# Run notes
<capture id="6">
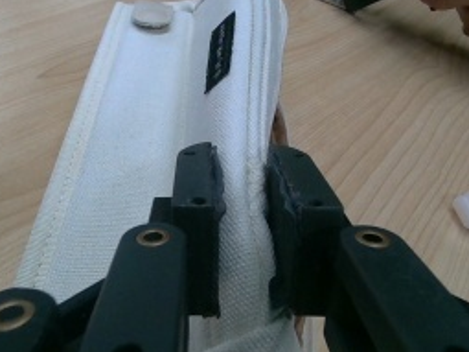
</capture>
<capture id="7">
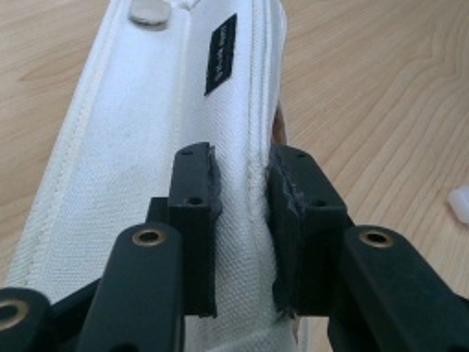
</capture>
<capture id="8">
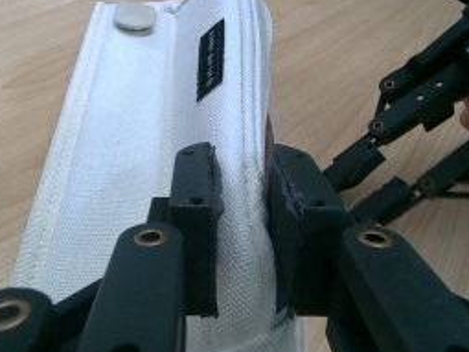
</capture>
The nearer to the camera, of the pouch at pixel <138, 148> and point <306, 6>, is the pouch at pixel <138, 148>.
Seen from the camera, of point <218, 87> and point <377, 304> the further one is point <218, 87>.
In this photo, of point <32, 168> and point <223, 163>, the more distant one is point <32, 168>.
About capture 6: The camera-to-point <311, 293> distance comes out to 8.8 cm.
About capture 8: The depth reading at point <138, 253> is 7.1 cm.
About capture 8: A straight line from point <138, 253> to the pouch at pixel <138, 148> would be 13.1 cm long.
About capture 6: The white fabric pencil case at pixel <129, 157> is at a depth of 20.0 cm.
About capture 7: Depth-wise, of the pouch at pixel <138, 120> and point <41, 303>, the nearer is point <41, 303>.
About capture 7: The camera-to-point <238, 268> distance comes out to 9.8 cm.
